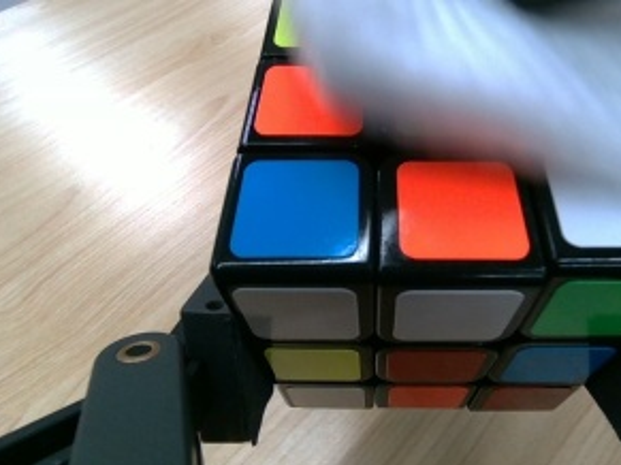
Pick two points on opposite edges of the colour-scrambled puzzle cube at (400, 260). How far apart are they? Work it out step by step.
True size ≈ 6.9 cm
Opposite edges: (231, 174), (603, 364)
Size in the image = sqrt((603 - 231)^2 + (364 - 174)^2) = 418 px
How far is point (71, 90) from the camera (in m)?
0.281
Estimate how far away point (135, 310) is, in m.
0.181
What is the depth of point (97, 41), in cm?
31.7
